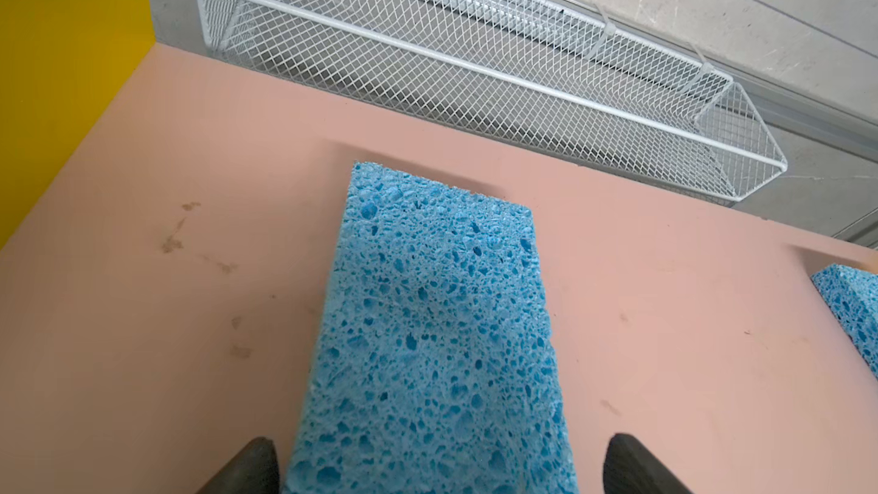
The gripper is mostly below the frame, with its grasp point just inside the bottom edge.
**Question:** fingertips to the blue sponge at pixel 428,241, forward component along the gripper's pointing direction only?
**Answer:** Approximately 4.7 centimeters

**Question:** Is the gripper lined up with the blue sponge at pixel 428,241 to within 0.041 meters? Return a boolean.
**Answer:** True

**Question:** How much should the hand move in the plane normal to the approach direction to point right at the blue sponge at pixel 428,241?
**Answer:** Left by 0.3 centimeters, up by 3.0 centimeters

